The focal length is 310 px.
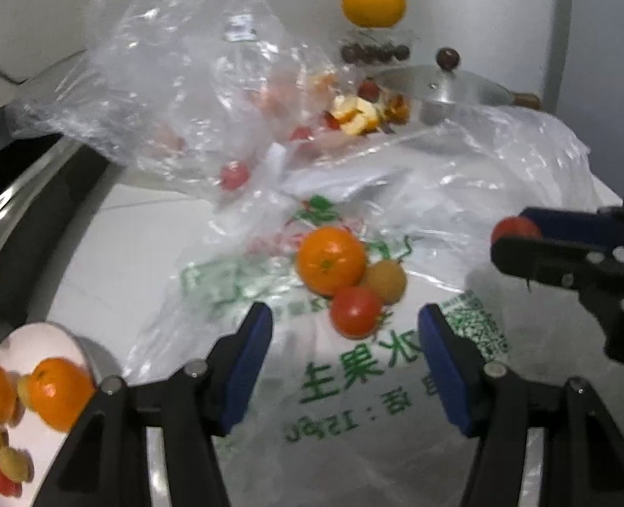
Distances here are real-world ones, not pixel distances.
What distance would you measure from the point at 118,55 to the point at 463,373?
0.295 meters

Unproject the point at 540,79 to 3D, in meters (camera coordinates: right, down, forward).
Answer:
(0.602, -0.459, 0.541)

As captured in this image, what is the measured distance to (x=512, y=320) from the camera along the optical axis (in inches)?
6.08

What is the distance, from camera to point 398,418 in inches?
5.12

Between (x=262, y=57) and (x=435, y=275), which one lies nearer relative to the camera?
(x=435, y=275)

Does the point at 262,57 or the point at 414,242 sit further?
the point at 262,57

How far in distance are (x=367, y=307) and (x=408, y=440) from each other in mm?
72

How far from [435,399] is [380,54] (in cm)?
45.4

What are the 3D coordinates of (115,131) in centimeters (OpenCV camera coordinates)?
(-21.5, -12.4, 25.8)

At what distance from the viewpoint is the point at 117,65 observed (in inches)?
6.99

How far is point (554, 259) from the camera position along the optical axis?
0.087 m

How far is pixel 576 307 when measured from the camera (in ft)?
0.474

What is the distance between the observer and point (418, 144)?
174 mm

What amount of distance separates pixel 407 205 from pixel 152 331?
186 mm

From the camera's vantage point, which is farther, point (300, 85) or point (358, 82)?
point (358, 82)

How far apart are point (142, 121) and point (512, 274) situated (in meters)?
0.329

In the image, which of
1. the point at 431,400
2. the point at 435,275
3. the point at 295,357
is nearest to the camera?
the point at 431,400

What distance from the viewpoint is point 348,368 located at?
153 millimetres

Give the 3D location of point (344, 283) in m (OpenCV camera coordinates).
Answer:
(0.018, 0.016, 0.166)

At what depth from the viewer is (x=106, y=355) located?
166 millimetres

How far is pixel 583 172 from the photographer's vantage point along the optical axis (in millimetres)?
130

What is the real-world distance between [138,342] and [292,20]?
524 millimetres

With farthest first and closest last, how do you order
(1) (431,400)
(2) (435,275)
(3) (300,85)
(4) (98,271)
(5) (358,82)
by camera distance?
1. (5) (358,82)
2. (3) (300,85)
3. (4) (98,271)
4. (2) (435,275)
5. (1) (431,400)
